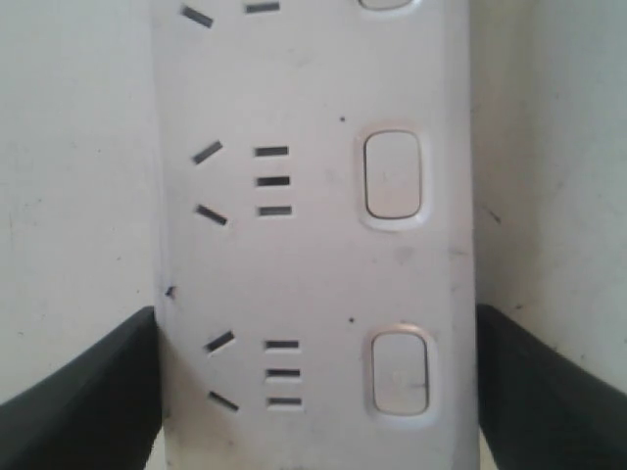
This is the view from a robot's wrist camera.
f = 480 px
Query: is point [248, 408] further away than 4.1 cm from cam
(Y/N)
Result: Y
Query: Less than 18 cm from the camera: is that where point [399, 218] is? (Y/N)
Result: Y
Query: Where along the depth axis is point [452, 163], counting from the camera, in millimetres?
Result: 91 mm
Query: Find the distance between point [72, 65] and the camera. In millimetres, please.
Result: 142 mm
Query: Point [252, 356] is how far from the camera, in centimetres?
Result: 9.8 cm
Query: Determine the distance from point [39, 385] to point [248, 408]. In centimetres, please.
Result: 3.9 cm
